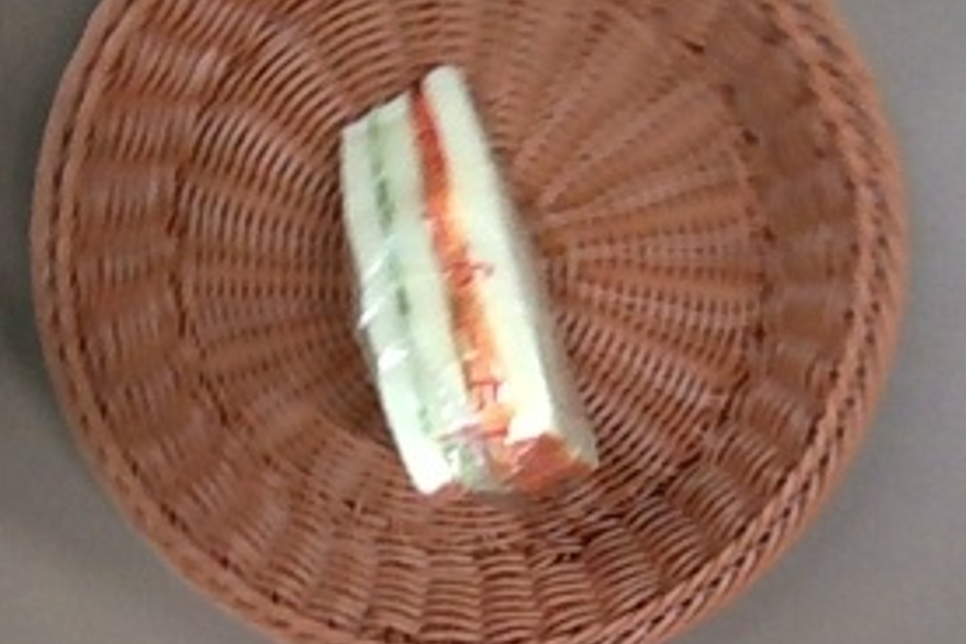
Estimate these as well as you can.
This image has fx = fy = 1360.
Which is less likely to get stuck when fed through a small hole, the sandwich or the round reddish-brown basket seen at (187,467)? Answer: the sandwich
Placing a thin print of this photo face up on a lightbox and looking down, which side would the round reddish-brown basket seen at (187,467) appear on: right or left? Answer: left
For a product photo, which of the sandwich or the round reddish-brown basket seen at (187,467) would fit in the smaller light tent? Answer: the sandwich
